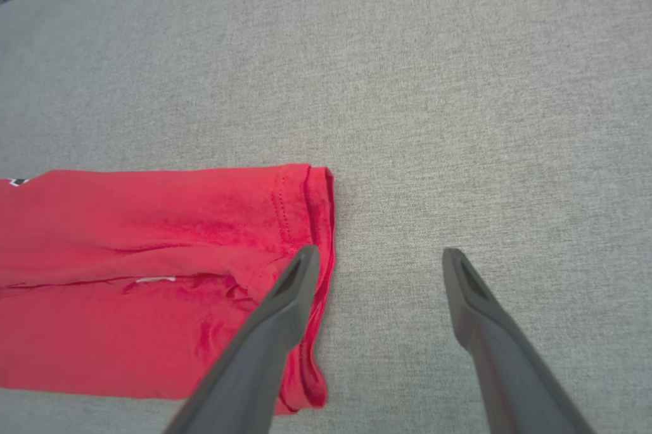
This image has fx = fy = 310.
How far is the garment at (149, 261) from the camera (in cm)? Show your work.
Physical span: about 12.7 cm
Edge pixels: (149, 172), (149, 396)
Span in pixels = 396 - 172 = 224 px
Depth = focal length * physical span / span in pixels = 310 * 12.7 / 224 = 17.6 cm
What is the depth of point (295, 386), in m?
0.146
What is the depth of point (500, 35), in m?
0.176
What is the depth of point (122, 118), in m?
0.219
